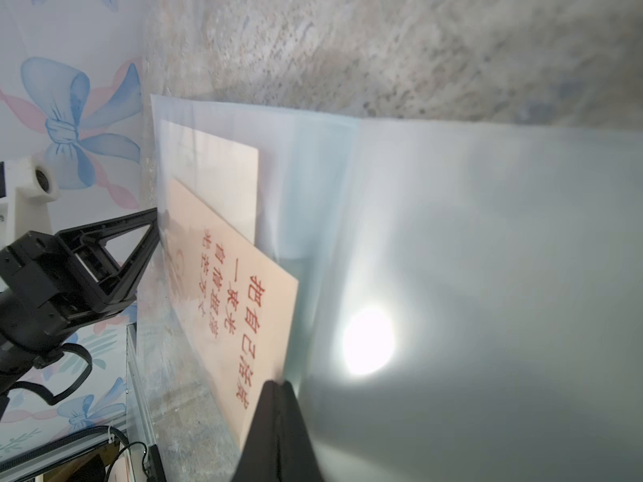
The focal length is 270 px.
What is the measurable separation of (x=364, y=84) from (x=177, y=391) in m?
0.30

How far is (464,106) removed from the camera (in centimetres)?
6.8

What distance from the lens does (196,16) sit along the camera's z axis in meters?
0.16

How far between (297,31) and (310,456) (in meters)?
0.13

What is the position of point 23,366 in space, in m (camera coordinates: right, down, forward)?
(-0.224, 0.088, 0.172)

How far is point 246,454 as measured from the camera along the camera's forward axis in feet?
0.20

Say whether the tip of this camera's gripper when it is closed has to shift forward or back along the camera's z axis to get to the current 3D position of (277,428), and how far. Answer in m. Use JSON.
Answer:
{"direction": "back", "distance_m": 0.024}

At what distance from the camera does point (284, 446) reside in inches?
2.54

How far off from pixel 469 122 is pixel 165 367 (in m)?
0.34

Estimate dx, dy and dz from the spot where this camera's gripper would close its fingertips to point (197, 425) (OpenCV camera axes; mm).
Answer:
(-96, 99, 128)

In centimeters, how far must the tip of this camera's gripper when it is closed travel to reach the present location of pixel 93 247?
20.6

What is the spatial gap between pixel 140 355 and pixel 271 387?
43.4 cm

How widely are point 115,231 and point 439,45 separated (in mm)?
247

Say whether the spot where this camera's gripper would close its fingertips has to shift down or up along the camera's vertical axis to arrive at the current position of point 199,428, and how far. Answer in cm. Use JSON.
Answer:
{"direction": "down", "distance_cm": 9.9}

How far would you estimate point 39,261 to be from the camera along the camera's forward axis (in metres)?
0.16

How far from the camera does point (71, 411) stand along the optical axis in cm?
48.0

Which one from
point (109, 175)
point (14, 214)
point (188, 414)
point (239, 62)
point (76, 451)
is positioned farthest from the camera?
point (76, 451)

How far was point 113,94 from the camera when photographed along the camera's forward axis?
30.7 centimetres

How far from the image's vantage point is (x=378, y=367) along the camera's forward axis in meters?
0.09

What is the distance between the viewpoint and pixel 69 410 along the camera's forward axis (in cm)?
47.7

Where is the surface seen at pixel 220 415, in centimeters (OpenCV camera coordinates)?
(-7.3, 11.6, 18.4)

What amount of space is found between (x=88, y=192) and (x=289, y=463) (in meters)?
0.43

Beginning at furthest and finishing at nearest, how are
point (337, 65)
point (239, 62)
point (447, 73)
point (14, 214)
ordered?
point (14, 214) > point (239, 62) > point (337, 65) > point (447, 73)

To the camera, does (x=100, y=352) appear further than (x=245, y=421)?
Yes

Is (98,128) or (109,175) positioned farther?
(109,175)

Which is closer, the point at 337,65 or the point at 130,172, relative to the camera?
the point at 337,65

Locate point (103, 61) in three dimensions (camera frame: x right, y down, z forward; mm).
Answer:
(-259, -200, 287)
